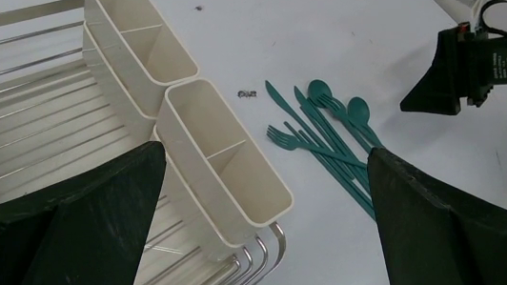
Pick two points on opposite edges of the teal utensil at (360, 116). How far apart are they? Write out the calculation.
Actual span: about 7.3 cm
Opposite edges: (353, 97), (369, 141)
Span in the image = sqrt((369 - 353)^2 + (141 - 97)^2) = 47 px
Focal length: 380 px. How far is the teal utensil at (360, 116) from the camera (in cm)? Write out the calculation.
Distance = focal length * actual span / span in the image = 380 * 7.3 / 47 = 59.0 cm
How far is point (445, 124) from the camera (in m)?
0.641
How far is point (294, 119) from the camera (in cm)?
53.9
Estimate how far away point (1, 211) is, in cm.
7.9
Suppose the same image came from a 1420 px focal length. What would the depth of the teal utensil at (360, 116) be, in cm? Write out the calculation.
Distance = focal length * actual span / span in the image = 1420 * 7.3 / 47 = 220.6 cm
